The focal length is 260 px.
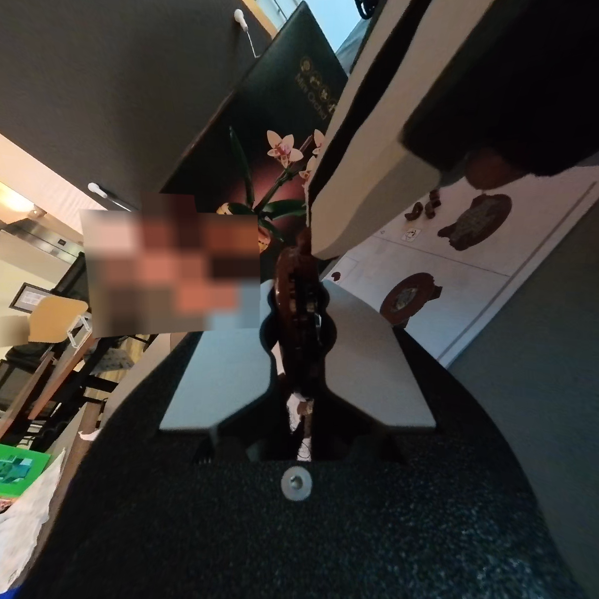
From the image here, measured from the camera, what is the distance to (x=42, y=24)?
0.869ft

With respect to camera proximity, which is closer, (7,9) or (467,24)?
(467,24)

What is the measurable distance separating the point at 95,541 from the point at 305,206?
28.7 cm

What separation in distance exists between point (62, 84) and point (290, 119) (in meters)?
0.255

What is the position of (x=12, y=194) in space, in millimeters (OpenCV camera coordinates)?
(-5101, -1864, 4634)

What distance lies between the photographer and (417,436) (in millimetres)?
61

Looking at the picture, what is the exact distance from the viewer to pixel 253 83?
226mm

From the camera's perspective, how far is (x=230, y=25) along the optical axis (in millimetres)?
300

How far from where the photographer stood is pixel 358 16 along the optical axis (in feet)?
12.116

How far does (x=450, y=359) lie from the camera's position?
18.2cm

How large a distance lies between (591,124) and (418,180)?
0.032 m

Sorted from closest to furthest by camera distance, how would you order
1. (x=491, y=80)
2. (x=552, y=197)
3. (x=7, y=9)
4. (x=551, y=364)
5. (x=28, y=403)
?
(x=491, y=80)
(x=551, y=364)
(x=552, y=197)
(x=7, y=9)
(x=28, y=403)

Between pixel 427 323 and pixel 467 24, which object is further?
pixel 427 323

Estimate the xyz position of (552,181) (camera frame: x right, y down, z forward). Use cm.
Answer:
(18.9, -8.9, 19.9)

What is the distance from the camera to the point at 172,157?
1.057 ft

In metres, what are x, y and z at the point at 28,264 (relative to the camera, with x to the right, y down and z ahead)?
(-4.038, -0.527, 3.876)

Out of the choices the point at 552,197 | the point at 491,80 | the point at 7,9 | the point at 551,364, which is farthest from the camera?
the point at 7,9

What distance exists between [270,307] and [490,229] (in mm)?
205

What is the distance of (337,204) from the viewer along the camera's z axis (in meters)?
0.080

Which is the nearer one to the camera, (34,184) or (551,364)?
(551,364)

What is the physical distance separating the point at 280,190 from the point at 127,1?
25.6 centimetres

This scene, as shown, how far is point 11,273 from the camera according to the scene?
3671mm
